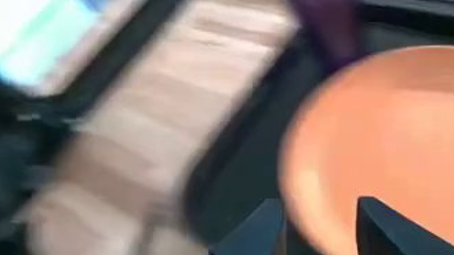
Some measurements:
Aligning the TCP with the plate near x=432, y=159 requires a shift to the right.
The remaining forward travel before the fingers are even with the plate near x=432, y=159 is 30.0 cm.
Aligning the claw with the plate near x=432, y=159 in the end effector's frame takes 13.1 cm right and 11.2 cm down.
